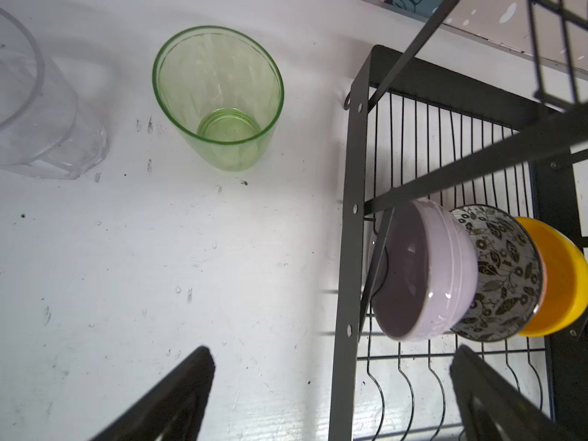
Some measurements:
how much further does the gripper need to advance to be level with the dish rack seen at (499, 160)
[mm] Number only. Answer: 34
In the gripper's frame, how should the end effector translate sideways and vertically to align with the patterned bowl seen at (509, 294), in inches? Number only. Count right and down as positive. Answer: +6.9, +3.3
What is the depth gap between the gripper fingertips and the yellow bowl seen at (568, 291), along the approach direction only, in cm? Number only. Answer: 9.5
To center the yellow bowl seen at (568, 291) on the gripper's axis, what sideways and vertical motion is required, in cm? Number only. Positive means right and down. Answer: +20.2, +5.9
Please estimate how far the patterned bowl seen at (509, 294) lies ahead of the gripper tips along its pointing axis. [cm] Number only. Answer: 11.8
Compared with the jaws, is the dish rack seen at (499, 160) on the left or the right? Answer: right
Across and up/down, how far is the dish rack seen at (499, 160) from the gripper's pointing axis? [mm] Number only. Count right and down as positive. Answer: +68, -62
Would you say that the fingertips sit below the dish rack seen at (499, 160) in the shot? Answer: yes
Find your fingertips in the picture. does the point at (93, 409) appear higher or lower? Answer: lower
